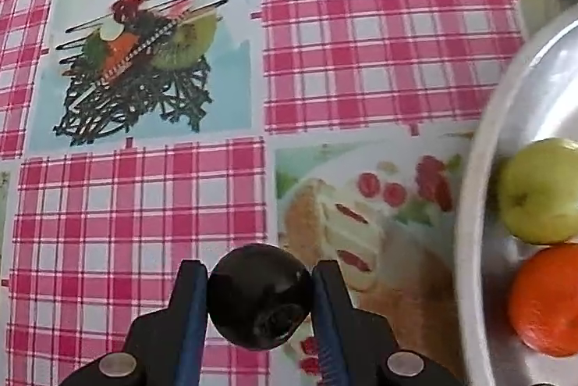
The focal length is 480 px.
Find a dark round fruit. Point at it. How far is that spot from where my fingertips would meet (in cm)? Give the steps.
Where the fingertips would meet: pixel (257, 283), depth: about 12.9 cm
Dark round fruit: pixel (257, 286), depth: about 10.9 cm
Ahead = object depth - fingertip depth = 10.9 - 12.9 = -2.0 cm
Right of the fingertips: about 0.0 cm
Down from the fingertips: about -0.5 cm
Straight-line distance = sqrt(ahead^2 + right^2 + down^2) = sqrt((-2.0)^2 + 0.0^2 + (-0.5)^2) = 2.1 cm
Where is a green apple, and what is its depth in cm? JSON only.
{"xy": [552, 187], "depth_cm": 13.3}
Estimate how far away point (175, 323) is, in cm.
9.2
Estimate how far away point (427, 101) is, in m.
0.19
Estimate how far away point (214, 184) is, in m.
0.19
